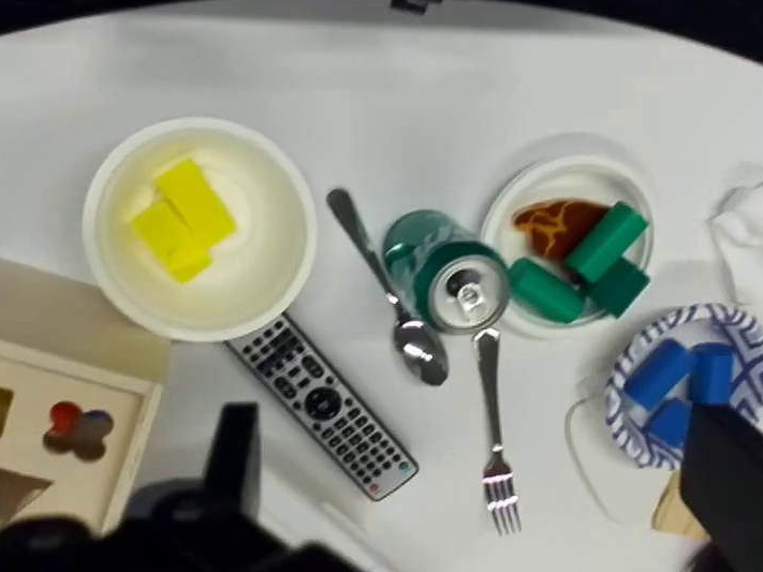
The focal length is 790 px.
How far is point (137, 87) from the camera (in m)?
0.551
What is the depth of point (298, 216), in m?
0.558
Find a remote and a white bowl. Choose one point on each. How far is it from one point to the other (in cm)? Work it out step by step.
Remote: pixel (279, 355), depth: about 61.7 cm
White bowl: pixel (232, 299), depth: about 58.7 cm
Offset across the image: about 5.4 cm
Depth offset = 61.7 - 58.7 = 3.0 cm
Total distance = sqrt(offset across the image^2 + depth offset^2) = sqrt(5.4^2 + 3.0^2) = 6.2 cm
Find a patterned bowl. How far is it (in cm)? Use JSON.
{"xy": [699, 323], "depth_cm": 67.6}
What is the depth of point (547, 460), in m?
0.705
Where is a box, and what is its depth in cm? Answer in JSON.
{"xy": [37, 375], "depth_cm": 48.0}
